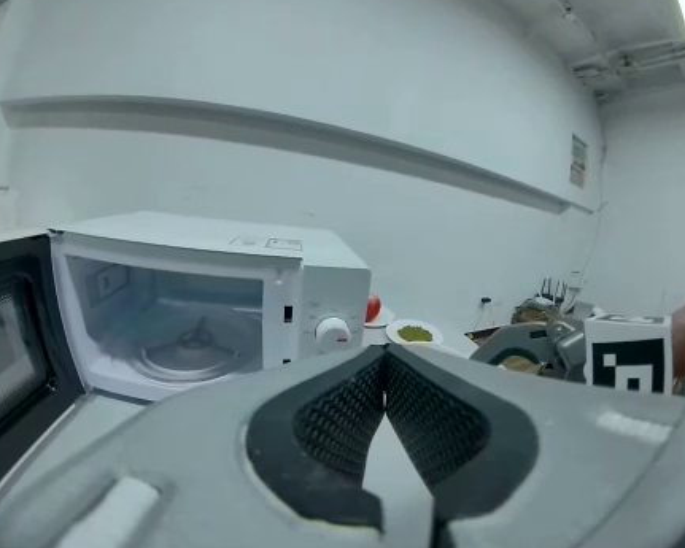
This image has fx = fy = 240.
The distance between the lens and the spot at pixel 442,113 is 1.21 m.
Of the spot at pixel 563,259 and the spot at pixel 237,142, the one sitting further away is the spot at pixel 563,259.
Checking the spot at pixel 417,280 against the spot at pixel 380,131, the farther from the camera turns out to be the spot at pixel 417,280.
